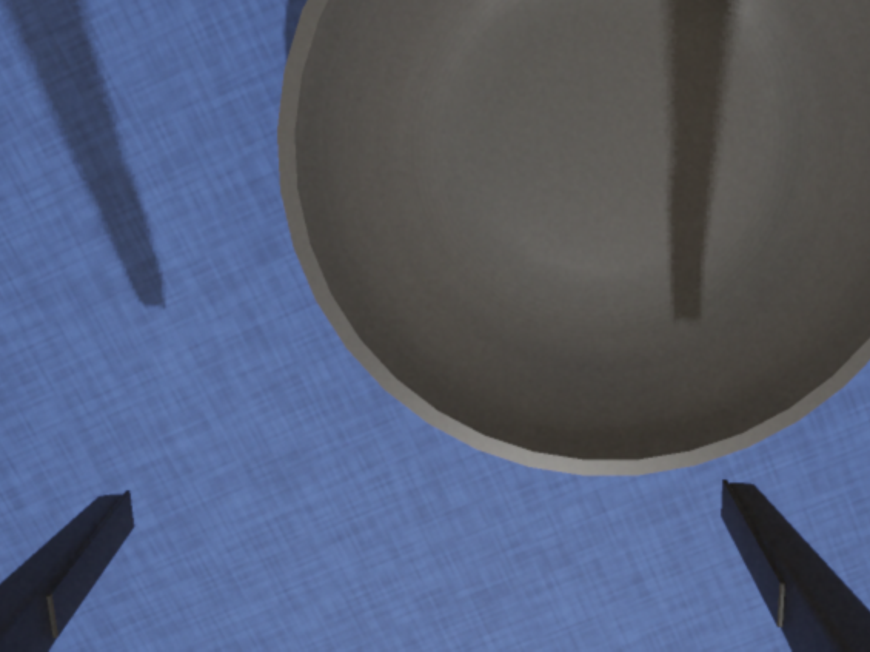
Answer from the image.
1. From the TCP, which is closer: the surface at (90, 416) or the surface at (425, 396)?
The surface at (425, 396)
2. Fingertips to the bowl at (621, 168): how far? I need it in cm.
7.2 centimeters
3. Before grasping the surface at (564, 110), should you move the gripper right?
Yes
4. What distance along the pointing axis separates the jaws from the surface at (564, 110)? I need it in cm.
3.7 centimeters
